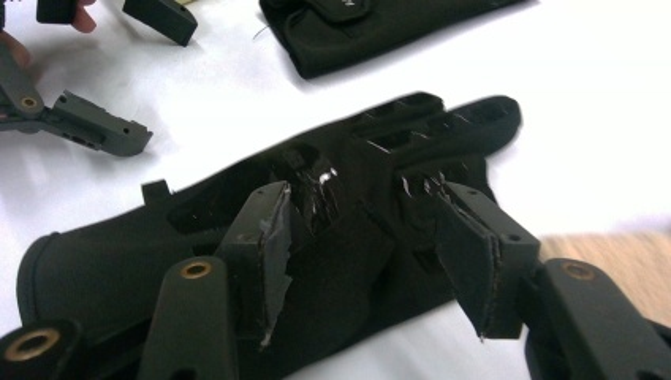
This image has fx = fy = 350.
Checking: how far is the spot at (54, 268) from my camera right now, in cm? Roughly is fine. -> 12 centimeters
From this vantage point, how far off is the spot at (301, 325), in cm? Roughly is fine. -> 12 centimeters
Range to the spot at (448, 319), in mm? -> 137 millimeters
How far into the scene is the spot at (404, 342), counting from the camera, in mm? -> 134 millimeters
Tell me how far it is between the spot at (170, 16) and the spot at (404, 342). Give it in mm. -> 228 millimeters
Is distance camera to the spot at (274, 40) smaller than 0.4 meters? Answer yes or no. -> yes
